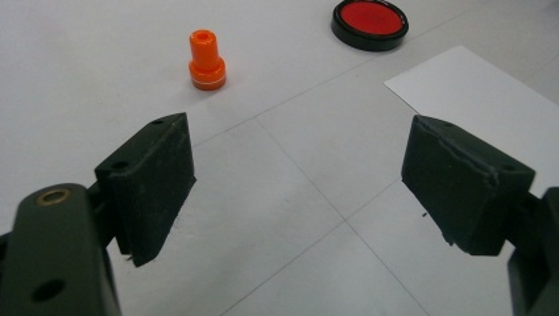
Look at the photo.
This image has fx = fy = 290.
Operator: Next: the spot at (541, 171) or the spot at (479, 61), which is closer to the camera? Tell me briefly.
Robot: The spot at (541, 171) is closest.
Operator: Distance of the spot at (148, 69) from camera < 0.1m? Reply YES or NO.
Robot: NO
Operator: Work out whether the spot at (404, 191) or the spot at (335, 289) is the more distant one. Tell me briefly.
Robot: The spot at (404, 191) is farther.
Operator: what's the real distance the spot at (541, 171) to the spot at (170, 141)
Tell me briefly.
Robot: I get 0.232m.
